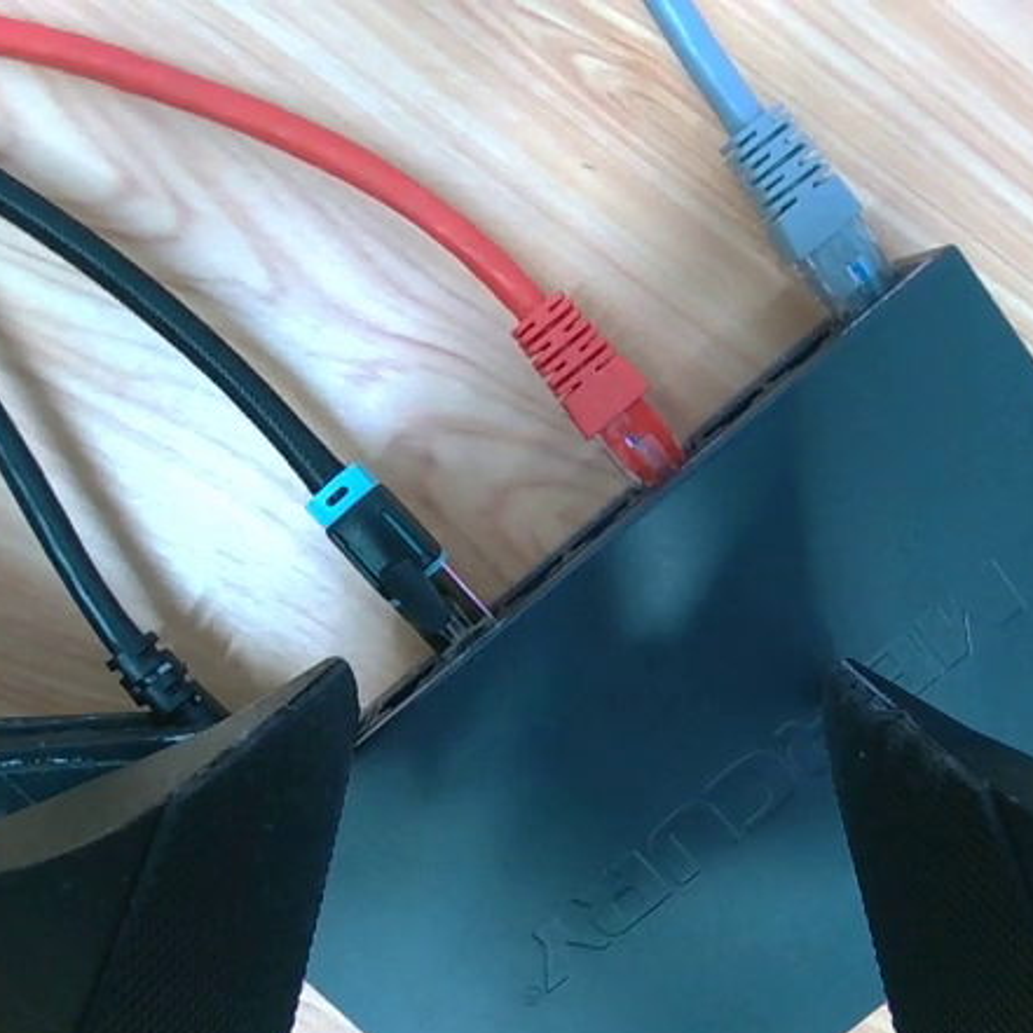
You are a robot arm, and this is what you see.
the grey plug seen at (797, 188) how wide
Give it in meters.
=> 0.014 meters.
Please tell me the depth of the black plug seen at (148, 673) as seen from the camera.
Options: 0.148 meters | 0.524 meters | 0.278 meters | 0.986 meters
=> 0.148 meters
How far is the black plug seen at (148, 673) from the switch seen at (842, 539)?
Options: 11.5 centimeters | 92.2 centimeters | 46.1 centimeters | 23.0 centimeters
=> 11.5 centimeters
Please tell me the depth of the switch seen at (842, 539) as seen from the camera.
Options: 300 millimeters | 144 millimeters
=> 144 millimeters
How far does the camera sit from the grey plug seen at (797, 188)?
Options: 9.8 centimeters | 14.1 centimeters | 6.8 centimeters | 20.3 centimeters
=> 14.1 centimeters
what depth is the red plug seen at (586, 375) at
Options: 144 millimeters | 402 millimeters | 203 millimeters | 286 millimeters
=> 144 millimeters
